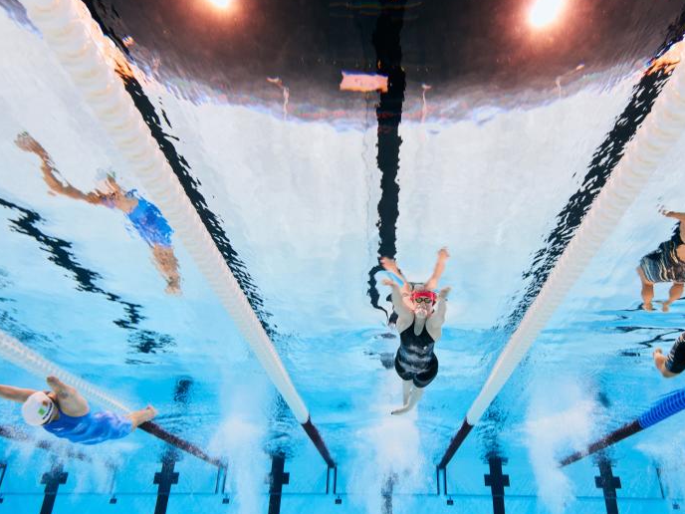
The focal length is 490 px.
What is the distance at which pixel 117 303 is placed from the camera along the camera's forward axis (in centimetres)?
789

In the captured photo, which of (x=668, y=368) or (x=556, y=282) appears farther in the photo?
(x=668, y=368)

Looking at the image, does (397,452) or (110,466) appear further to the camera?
(110,466)

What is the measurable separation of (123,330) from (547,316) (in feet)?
23.6

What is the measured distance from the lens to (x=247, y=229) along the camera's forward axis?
218 inches

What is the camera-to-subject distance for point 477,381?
33.2 ft

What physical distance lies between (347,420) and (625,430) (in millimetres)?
7016

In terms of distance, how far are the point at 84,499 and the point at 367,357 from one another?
15.0 meters

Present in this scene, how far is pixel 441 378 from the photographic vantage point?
10129 mm

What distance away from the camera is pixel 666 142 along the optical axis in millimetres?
2460

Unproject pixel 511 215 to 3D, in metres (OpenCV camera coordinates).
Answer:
(1.73, -0.42, 4.90)

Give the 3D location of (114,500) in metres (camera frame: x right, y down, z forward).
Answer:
(-7.98, 8.61, 18.40)

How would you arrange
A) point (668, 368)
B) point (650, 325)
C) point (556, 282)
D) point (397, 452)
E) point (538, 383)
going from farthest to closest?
point (397, 452) > point (538, 383) > point (650, 325) > point (668, 368) > point (556, 282)

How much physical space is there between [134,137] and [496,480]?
16581 mm

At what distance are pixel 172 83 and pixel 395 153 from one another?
1.77 metres

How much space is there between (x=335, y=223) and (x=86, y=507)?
60.4 ft

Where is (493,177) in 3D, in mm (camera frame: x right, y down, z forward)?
(1384, -724, 4388)

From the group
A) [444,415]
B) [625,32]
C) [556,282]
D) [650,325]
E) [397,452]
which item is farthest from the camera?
[397,452]

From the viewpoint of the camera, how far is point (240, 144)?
13.9 ft

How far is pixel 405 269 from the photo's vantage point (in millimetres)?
6070

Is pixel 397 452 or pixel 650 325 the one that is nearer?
pixel 650 325

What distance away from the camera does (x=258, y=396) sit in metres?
11.7

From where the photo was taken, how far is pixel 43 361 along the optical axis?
280 inches
